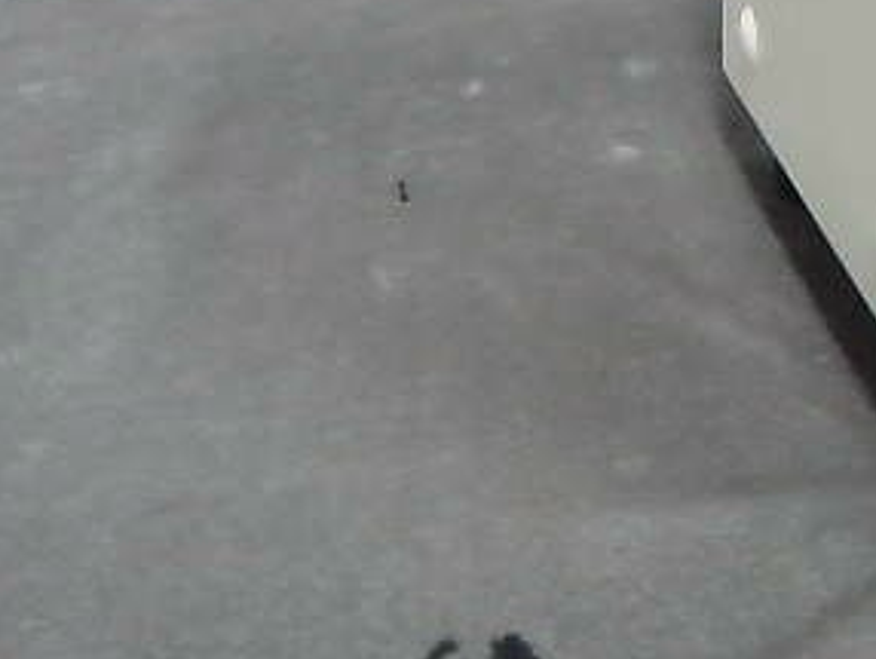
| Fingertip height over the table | 4 inches. |
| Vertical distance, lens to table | 8 inches. |
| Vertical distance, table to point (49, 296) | 0 inches. |
